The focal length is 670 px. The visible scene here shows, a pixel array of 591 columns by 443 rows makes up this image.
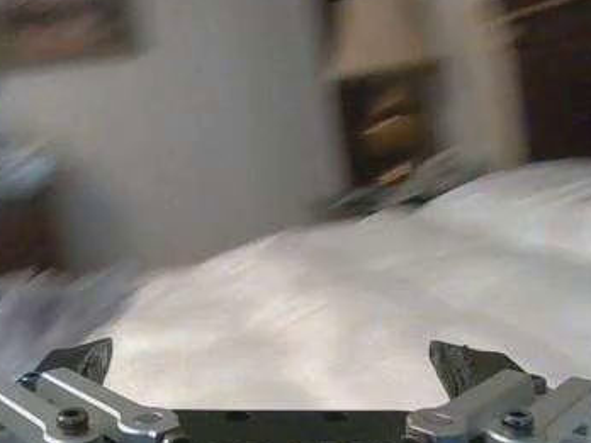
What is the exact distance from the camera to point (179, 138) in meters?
3.589

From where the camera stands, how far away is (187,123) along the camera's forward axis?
3.593 m

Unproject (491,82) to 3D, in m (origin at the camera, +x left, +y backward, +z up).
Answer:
(-0.658, -2.287, 0.471)

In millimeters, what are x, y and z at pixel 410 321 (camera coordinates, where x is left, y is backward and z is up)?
(-143, -861, -126)

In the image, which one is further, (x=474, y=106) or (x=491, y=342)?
(x=474, y=106)

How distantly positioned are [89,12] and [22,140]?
2.471ft

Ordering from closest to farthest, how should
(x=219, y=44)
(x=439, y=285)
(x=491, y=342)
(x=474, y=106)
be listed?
(x=491, y=342), (x=439, y=285), (x=474, y=106), (x=219, y=44)

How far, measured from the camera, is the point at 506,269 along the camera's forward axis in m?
0.974

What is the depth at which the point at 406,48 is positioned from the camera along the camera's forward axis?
7.702 ft

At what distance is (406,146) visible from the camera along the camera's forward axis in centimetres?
251.0

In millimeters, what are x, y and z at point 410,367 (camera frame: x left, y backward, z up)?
(-124, -743, -159)

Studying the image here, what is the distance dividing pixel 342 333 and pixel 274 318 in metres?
0.193

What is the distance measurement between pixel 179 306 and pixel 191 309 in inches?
1.91

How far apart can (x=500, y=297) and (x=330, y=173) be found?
3009 mm

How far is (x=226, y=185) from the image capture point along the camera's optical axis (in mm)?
3694

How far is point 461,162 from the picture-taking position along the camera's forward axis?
2257mm

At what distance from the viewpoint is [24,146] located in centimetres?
302.6

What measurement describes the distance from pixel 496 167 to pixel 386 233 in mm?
1059

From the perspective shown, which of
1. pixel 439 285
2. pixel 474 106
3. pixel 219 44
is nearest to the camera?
pixel 439 285

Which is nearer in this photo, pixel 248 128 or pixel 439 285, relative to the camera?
pixel 439 285

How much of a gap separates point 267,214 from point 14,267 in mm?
1420

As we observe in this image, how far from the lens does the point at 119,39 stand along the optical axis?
135.14 inches
